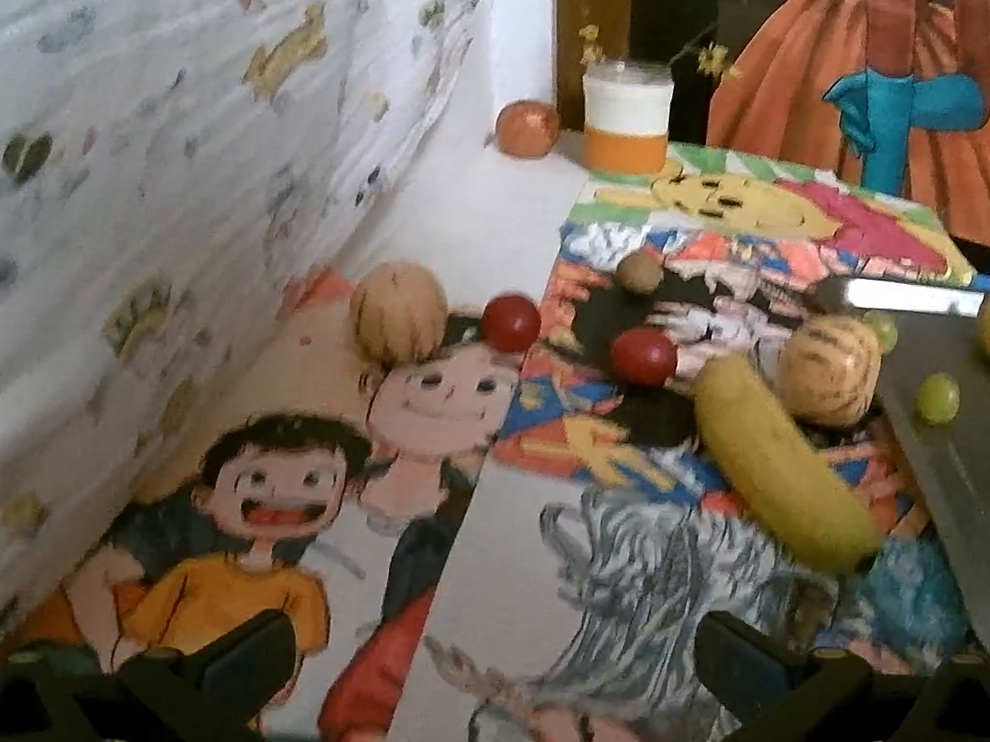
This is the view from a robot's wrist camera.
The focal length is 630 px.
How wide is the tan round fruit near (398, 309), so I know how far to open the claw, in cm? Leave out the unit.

4.9

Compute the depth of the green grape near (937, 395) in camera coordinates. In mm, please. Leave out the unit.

272

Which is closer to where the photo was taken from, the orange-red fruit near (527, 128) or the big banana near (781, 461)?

big banana

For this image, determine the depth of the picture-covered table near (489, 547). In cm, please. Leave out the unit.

23.1

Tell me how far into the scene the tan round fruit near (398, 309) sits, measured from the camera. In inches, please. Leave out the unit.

11.8

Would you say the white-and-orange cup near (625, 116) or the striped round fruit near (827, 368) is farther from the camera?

white-and-orange cup

